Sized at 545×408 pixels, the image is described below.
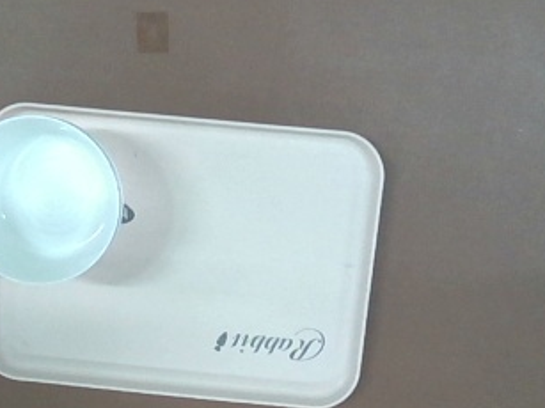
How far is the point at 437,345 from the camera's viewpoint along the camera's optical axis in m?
0.550

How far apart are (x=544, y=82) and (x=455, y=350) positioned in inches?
8.53

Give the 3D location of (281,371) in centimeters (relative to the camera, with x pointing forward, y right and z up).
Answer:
(54.8, 0.7, -13.5)

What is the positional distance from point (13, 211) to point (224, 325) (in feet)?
0.607

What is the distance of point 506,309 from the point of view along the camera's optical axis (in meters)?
0.549

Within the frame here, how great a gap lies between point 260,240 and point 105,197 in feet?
0.402

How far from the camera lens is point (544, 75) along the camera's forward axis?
532 mm

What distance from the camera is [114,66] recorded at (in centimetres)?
52.4

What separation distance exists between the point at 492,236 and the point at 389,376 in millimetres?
137

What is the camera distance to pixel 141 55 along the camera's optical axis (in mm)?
524

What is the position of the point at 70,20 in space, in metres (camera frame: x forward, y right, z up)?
(0.520, -0.153, 0.138)

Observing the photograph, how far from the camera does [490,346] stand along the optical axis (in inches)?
21.72

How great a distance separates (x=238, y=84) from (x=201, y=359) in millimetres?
218

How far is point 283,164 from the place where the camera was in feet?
1.744

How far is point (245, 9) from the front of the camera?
1.713ft

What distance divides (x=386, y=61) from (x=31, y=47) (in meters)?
0.269

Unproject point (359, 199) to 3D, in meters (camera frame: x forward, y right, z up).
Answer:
(0.535, 0.066, 0.003)

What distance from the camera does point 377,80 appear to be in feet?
1.736
